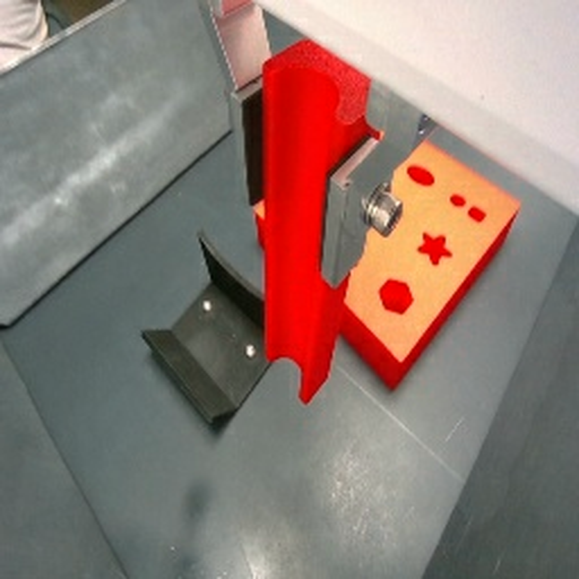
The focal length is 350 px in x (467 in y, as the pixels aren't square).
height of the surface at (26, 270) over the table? 2.9 cm
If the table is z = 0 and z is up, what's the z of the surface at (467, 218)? 5.1 cm
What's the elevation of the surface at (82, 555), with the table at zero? 2.6 cm
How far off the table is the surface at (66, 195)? 5.3 cm
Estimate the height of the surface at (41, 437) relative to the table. 1.5 cm
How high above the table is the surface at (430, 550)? 0.0 cm
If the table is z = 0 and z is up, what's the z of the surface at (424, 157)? 5.1 cm
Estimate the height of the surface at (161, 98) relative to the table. 6.6 cm
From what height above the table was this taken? 36.2 cm
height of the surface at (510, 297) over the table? 0.0 cm
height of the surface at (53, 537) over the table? 3.6 cm
